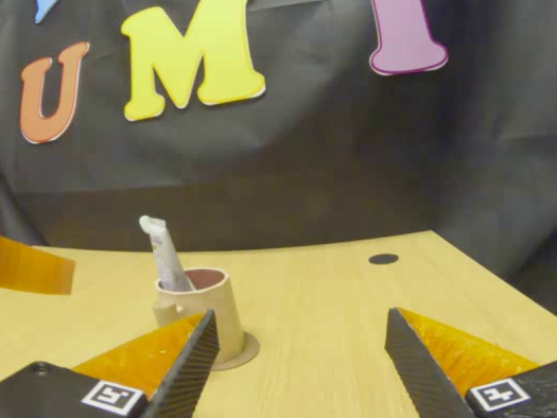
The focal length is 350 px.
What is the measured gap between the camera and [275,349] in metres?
0.337

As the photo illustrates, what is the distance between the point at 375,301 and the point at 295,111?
0.415 m

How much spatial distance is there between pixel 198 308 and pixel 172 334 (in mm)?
168

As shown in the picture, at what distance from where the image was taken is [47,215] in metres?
0.823

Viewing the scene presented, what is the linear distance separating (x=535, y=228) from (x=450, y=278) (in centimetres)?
31.0

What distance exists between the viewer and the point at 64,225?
812mm

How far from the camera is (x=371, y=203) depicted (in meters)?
0.660

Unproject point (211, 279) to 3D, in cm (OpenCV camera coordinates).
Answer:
(-7.0, 8.5, 34.8)

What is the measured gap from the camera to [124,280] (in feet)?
1.910

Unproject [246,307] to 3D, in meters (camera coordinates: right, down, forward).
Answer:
(-0.045, 0.154, 0.451)

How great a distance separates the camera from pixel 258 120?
2.122 feet

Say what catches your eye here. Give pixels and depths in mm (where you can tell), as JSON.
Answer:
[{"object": "coaster", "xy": [249, 351], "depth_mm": 335}, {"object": "tube", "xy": [167, 255], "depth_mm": 303}, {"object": "cup", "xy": [207, 302]}]

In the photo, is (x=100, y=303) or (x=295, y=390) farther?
(x=100, y=303)

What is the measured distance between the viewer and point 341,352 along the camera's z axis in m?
0.313

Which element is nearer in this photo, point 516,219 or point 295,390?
point 295,390

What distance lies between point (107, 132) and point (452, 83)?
0.782m

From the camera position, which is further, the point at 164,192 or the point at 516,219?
the point at 164,192

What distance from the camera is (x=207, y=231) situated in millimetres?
734
